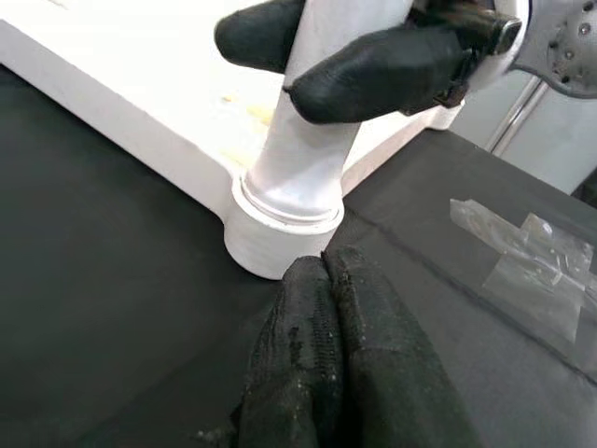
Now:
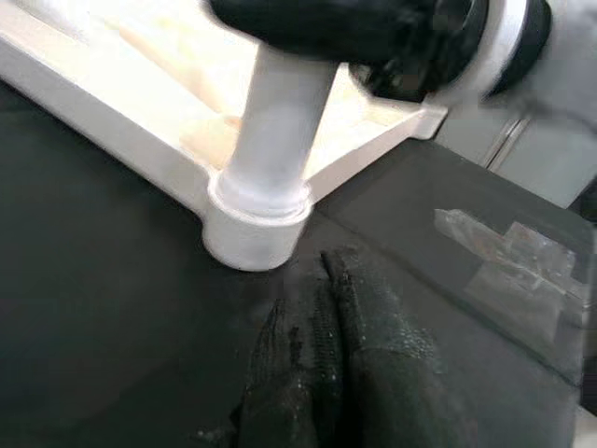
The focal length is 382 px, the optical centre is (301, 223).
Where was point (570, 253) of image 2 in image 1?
[587, 247]
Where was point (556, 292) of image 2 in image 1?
[576, 288]
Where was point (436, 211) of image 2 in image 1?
[451, 202]
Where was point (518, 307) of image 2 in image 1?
[538, 304]
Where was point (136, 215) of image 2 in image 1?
[146, 207]
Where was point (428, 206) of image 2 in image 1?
[445, 198]
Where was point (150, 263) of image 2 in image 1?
[162, 260]
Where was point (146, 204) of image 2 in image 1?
[156, 196]
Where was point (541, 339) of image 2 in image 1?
[563, 337]
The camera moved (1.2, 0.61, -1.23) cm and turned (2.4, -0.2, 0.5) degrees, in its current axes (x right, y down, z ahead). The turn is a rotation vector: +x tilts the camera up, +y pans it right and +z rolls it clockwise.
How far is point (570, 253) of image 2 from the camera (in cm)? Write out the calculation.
Match in image 1: (587, 247)
Lens distortion: small
Without the rotation = (587, 247) rotated by (-2.4, 0.2, -0.5) degrees = (590, 261)
Disparity in x = 590 − 570 = 20 px
Pixels from centre = 590 − 301 = 289 px
Depth = (focal length × move right − pixels from centre × move ahead) ÷ disparity = (382 × 1.2 − 289 × (-1.23)) ÷ 20 = (458.4 − (-355.47)) ÷ 20 = 813.87 ÷ 20 = 40.7 cm
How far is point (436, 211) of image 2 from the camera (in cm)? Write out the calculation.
Match in image 1: (451, 202)
Lens distortion: small
Without the rotation = (451, 202) rotated by (-2.4, 0.2, -0.5) degrees = (452, 217)
Disparity in x = 452 − 436 = 16 px
Pixels from centre = 452 − 301 = 151 px
Depth = (focal length × move right − pixels from centre × move ahead) ÷ disparity = (382 × 1.2 − 151 × (-1.23)) ÷ 16 = (458.4 − (-185.73)) ÷ 16 = 644.13 ÷ 16 = 40.3 cm
